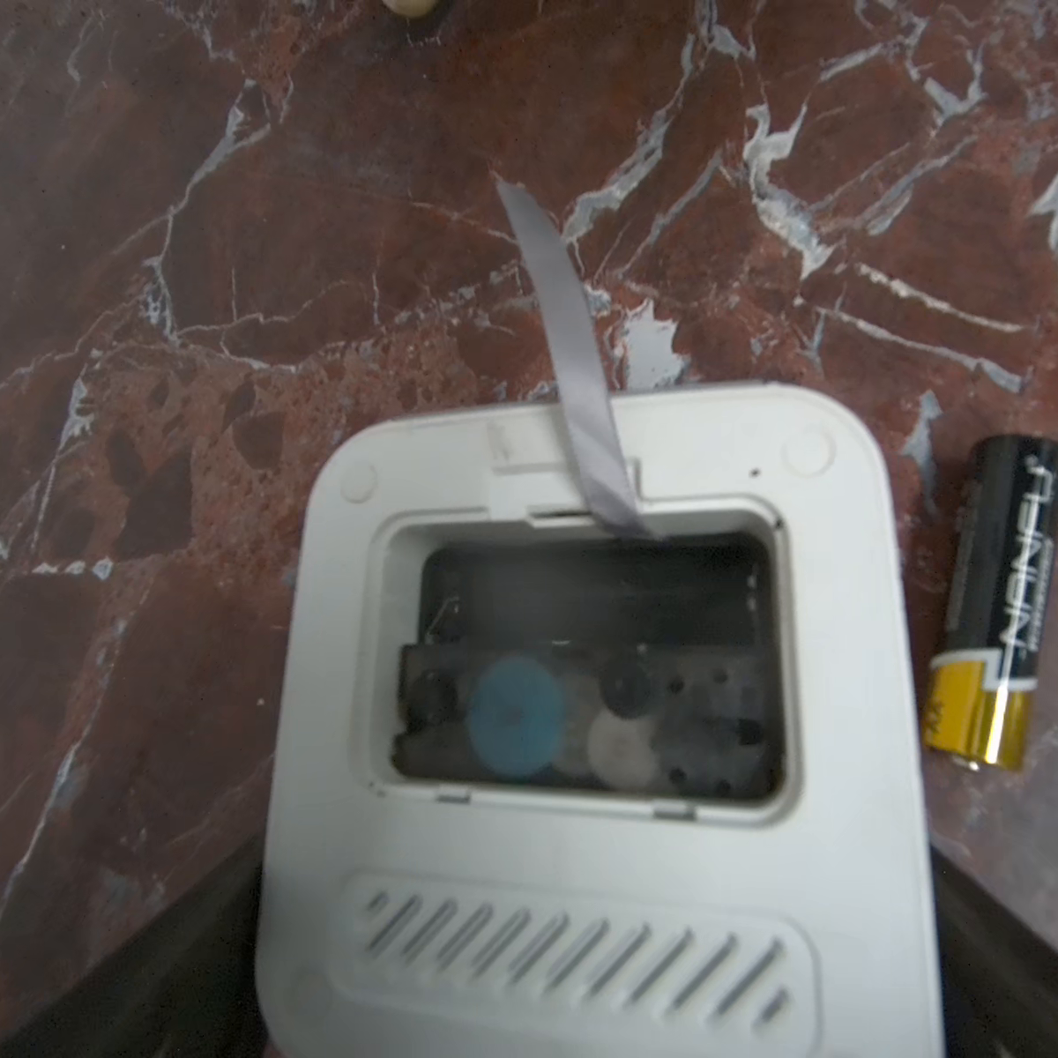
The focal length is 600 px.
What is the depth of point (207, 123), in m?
0.182
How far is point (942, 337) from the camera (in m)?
0.114
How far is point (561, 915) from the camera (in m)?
0.070
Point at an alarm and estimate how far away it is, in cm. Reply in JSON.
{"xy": [597, 879], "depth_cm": 7.0}
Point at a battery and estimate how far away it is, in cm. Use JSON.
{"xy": [1004, 593], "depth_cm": 9.0}
